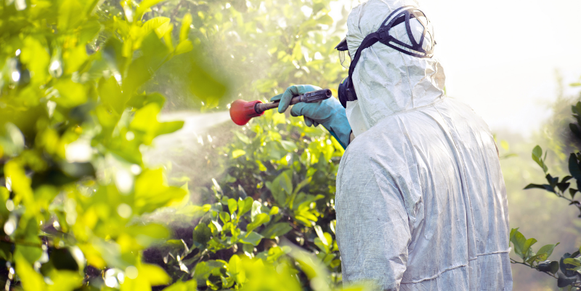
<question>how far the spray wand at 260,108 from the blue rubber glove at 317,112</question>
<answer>About 20 centimetres apart.</answer>
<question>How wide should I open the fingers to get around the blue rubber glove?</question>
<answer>Best guess: 12 centimetres.</answer>
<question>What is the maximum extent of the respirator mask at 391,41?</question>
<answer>It's about 28 centimetres long.</answer>
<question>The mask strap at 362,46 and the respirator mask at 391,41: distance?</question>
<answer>Just about 8 centimetres.</answer>
